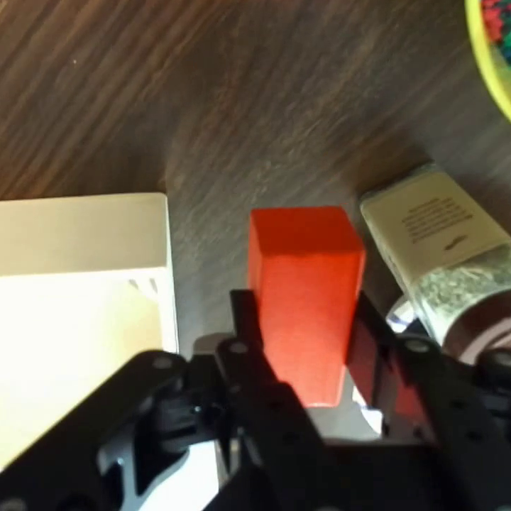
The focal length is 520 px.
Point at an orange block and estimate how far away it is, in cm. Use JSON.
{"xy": [306, 283], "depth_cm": 14.4}
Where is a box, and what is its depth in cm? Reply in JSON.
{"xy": [32, 237], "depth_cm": 22.3}
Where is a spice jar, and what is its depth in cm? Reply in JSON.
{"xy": [458, 248], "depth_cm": 20.7}
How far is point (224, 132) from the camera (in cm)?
23.6
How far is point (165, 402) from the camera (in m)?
0.112
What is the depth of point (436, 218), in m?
0.222
